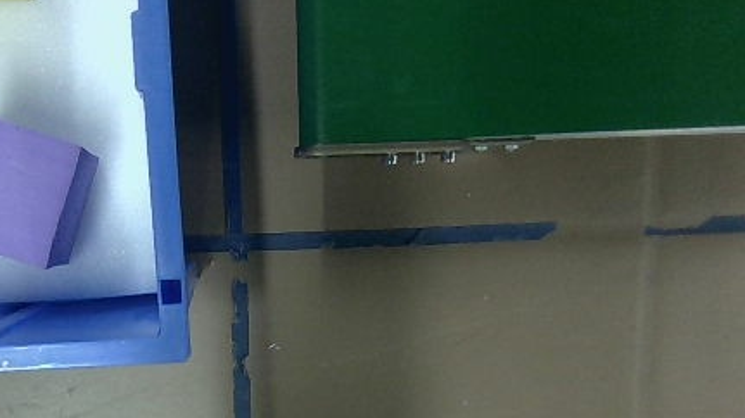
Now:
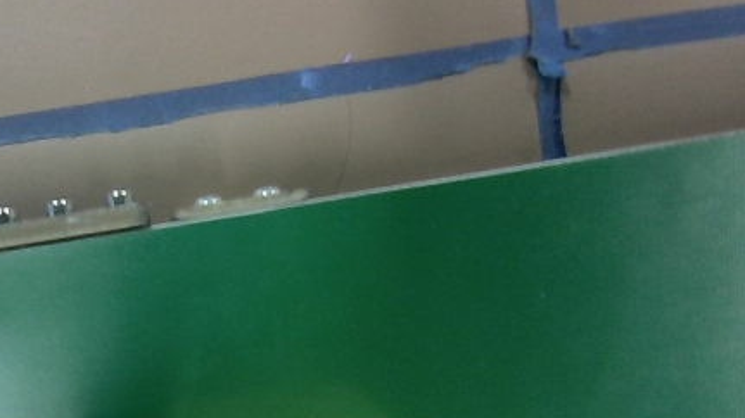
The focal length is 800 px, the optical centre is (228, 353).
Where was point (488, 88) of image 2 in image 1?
out of view
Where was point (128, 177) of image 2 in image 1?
out of view
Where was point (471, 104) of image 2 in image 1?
out of view
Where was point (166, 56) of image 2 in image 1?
out of view
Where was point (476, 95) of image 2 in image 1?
out of view
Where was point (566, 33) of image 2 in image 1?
out of view
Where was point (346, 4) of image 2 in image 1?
out of view
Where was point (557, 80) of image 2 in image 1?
out of view
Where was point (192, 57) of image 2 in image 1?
out of view
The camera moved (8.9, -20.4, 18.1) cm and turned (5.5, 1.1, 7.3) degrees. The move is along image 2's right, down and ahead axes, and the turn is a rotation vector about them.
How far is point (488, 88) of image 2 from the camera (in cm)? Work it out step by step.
In image 1: out of view, so can't triangulate
Estimated depth ≈ 26.5 cm
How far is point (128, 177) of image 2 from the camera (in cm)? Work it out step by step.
In image 1: out of view, so can't triangulate
Estimated depth ≈ 26.3 cm
